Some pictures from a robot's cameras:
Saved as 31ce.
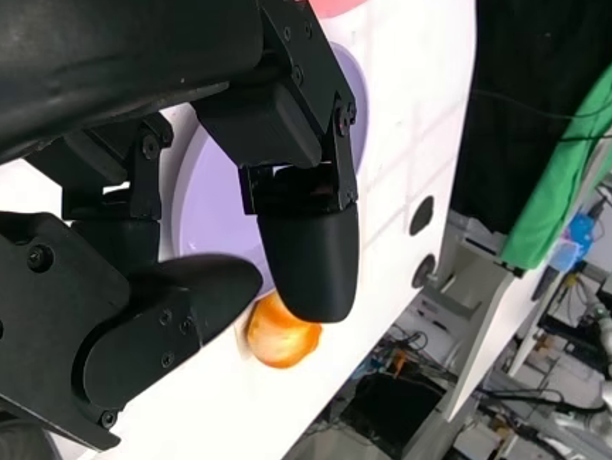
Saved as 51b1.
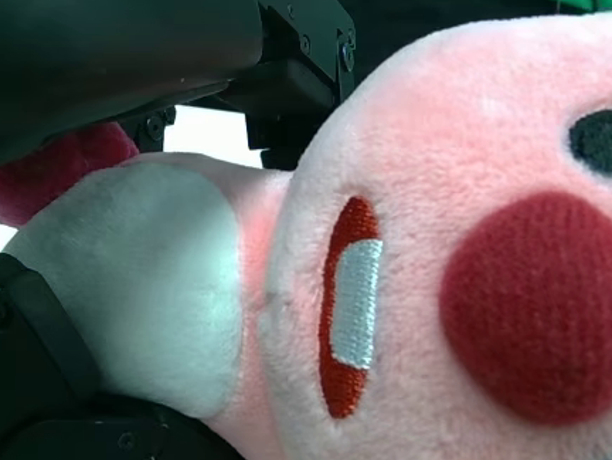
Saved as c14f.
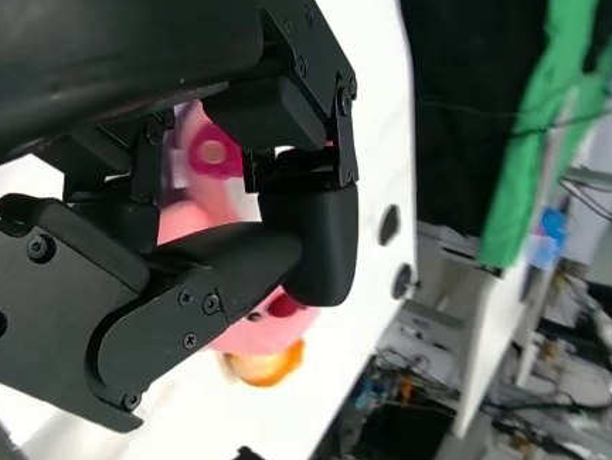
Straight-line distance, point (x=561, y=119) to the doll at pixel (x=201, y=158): 97.9 cm.
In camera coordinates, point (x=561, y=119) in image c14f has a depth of 109.4 cm.
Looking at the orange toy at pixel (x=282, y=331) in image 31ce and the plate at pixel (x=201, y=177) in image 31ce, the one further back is the orange toy.
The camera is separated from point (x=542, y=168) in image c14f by 107.9 cm.
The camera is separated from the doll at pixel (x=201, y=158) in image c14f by 29.8 cm.
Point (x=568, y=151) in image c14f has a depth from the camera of 132.9 cm.
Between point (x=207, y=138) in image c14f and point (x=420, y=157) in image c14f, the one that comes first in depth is point (x=207, y=138) in image c14f.
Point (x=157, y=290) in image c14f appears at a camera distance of 10.3 cm.
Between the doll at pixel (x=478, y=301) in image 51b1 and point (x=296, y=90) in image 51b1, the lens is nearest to the doll at pixel (x=478, y=301) in image 51b1.
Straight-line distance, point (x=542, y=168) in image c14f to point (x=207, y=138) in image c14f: 92.8 cm.
